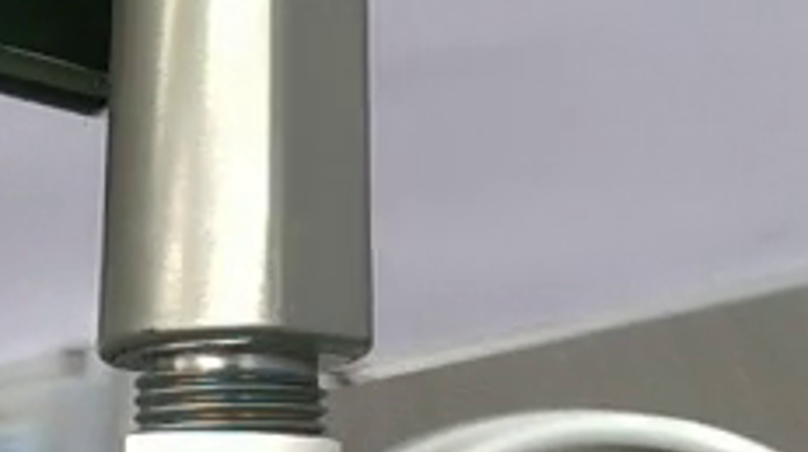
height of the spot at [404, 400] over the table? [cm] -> 0.0 cm.
